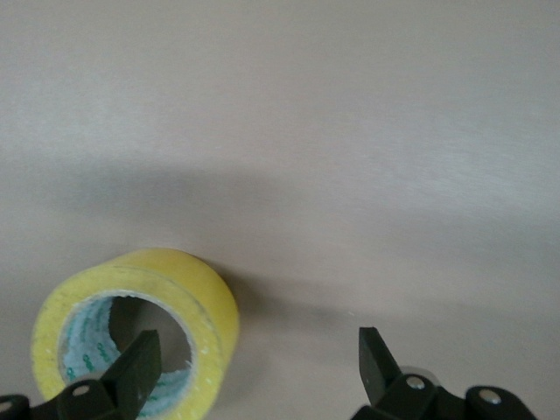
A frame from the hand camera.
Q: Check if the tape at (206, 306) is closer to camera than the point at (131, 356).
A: no
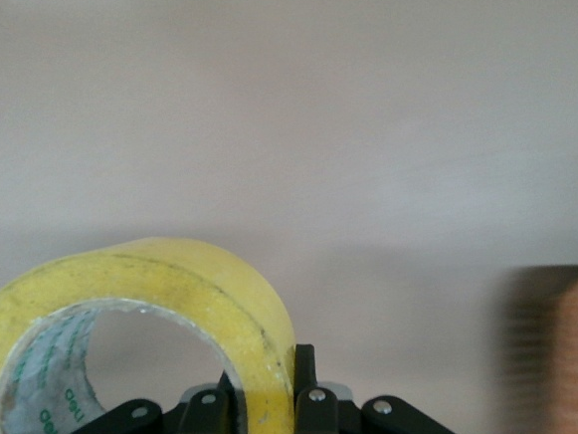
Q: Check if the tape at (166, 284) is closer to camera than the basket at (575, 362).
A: yes
